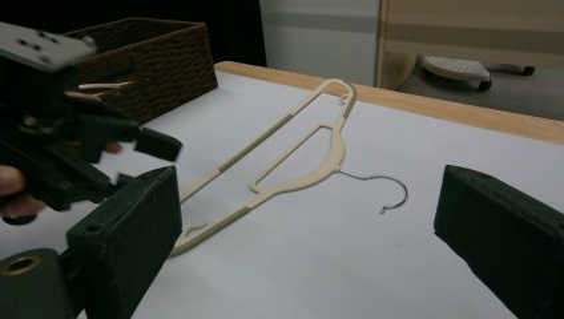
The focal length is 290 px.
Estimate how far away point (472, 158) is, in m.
0.318
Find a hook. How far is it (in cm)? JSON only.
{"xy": [386, 208], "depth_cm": 27.8}
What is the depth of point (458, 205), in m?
0.085
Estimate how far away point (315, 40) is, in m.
1.598
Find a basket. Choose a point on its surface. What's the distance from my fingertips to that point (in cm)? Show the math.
Where the fingertips would meet: at (304, 176), depth ≈ 11.2 cm
Basket: at (153, 56), depth ≈ 45.4 cm
Forward = object depth - fingertip depth = 45.4 - 11.2 = 34.2 cm
Right of the fingertips ≈ -21.0 cm
Down from the fingertips ≈ -16.9 cm
Distance = sqrt(forward^2 + right^2 + down^2) = sqrt(34.2^2 + (-21.0)^2 + (-16.9)^2) = 43.5 cm
